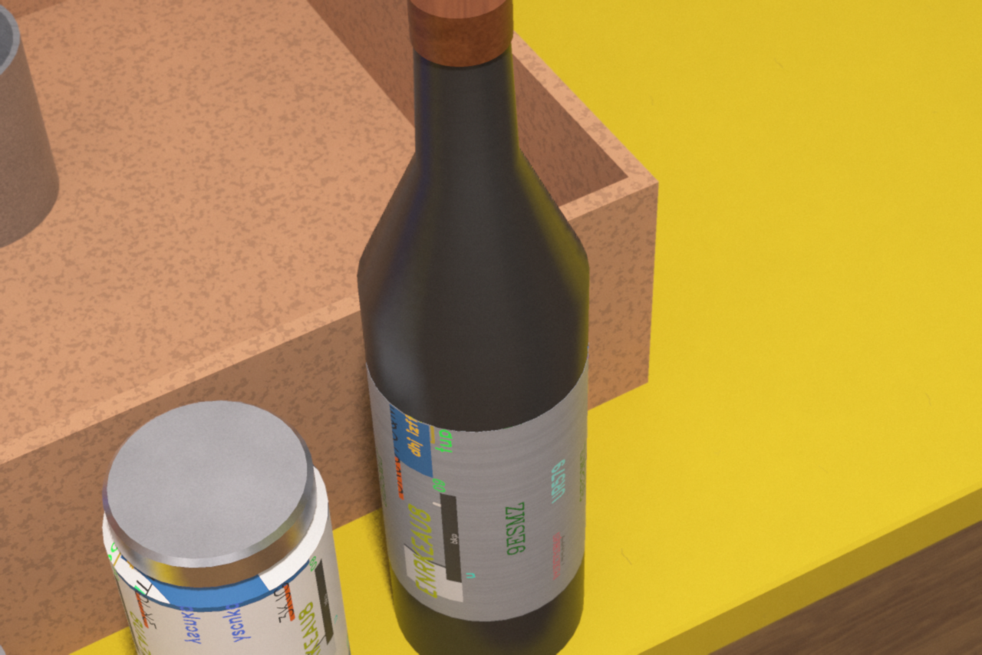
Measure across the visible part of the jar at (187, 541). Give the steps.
True size ~ 7.4 cm
Endpoints: (108, 553), (330, 520)
Apparent size = sqrt((330 - 108)**2 + (553 - 520)**2) = 224 px
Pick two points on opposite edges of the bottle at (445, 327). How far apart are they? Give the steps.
True size ~ 7.3 cm
Endpoints: (362, 327), (588, 327)
Apparent size = 588 - 362 = 226 px
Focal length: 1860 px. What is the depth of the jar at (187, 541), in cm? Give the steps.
Depth = focal length * true size / apparent size = 1860 * 7.4 / 224 = 61.4 cm
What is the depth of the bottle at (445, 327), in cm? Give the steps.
Depth = focal length * true size / apparent size = 1860 * 7.3 / 226 = 60.1 cm
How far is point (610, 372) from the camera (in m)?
0.798
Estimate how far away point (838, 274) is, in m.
0.859
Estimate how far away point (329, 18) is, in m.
0.982
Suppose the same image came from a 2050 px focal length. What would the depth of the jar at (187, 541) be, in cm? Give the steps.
Depth = focal length * true size / apparent size = 2050 * 7.4 / 224 = 67.7 cm
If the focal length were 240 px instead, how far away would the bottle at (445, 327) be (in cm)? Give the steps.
Depth = focal length * true size / apparent size = 240 * 7.3 / 226 = 7.8 cm
